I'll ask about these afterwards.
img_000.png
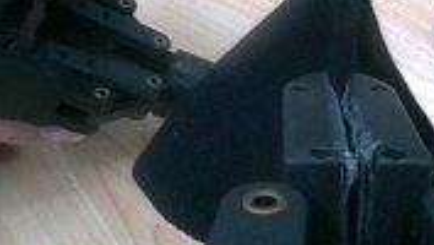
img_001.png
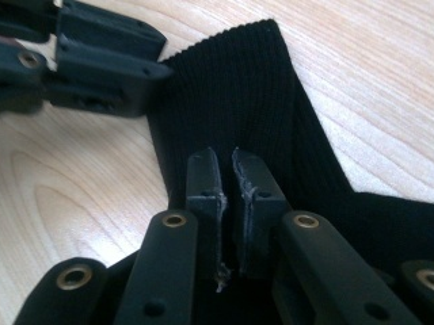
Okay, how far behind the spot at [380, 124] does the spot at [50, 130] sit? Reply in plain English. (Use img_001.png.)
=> With the spot at [380, 124] set to zero depth, the spot at [50, 130] sits at 2.2 cm.
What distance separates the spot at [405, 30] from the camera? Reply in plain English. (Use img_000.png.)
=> Looking through the camera, the spot at [405, 30] is about 24.9 cm away.
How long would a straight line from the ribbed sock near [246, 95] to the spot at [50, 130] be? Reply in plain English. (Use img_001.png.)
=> The ribbed sock near [246, 95] and the spot at [50, 130] are 10.8 cm apart.
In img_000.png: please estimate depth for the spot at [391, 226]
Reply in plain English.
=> The spot at [391, 226] is at a depth of 7.7 cm.
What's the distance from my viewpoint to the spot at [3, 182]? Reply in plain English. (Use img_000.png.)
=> The depth of the spot at [3, 182] is 26.1 cm.
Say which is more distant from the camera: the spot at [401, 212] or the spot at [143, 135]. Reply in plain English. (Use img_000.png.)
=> As for the spot at [401, 212] and the spot at [143, 135], the farther away is the spot at [143, 135].
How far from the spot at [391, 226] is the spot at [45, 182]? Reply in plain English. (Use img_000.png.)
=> The spot at [391, 226] lies at a distance from the spot at [45, 182] of about 20.5 cm.
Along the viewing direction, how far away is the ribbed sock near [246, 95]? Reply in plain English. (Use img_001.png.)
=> The photo places the ribbed sock near [246, 95] at a depth of 11.9 cm.
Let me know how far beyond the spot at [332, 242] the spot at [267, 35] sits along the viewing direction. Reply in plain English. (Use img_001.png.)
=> The camera's distance to the spot at [267, 35] is greater than its distance to the spot at [332, 242] by 6.2 cm.
